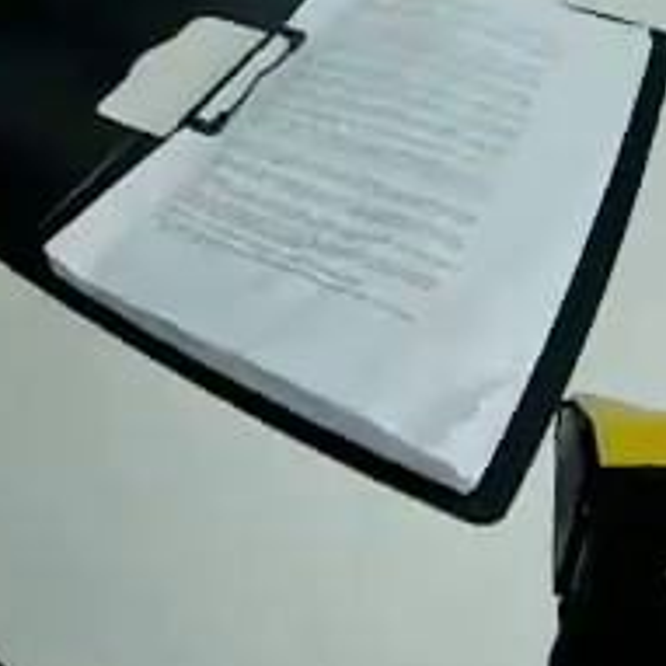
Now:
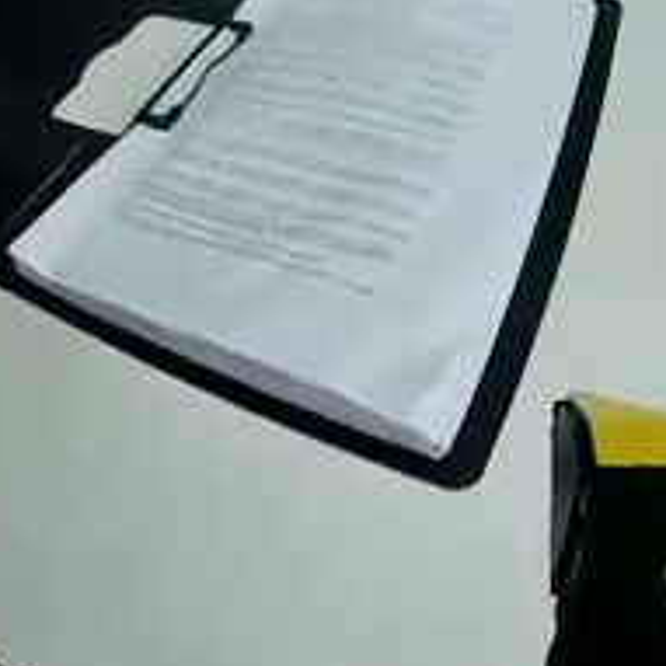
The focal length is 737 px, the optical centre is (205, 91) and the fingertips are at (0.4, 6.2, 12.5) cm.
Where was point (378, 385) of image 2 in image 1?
[411, 415]
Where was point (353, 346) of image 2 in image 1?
[389, 374]
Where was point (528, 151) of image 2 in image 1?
[575, 185]
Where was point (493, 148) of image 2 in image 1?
[540, 179]
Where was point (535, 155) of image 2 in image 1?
[581, 189]
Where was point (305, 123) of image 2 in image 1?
[353, 139]
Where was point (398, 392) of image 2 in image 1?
[431, 423]
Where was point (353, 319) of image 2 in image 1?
[391, 345]
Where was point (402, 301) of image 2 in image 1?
[441, 331]
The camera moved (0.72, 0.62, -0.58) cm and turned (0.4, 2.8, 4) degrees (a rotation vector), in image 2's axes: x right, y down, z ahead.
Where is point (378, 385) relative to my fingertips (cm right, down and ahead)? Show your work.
Same point in image 1: (411, 415)
Lens distortion: too large to triangulate
Depth by eye ≈ 24.9 cm
Right of the camera ≈ 6.3 cm
Down from the camera ≈ 10.7 cm
Offset = (right, down, depth) - fingertips = (6.3, 10.7, 24.9) - (0.4, 6.2, 12.5) = (5.9, 4.5, 12.4) cm
Between the fingers? no
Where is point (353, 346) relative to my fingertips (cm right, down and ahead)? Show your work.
Same point in image 1: (389, 374)
Lens distortion: too large to triangulate
Depth by eye ≈ 26.3 cm
Right of the camera ≈ 5.6 cm
Down from the camera ≈ 9.7 cm
Offset = (right, down, depth) - fingertips = (5.6, 9.7, 26.3) - (0.4, 6.2, 12.5) = (5.2, 3.5, 13.8) cm
Between the fingers? no
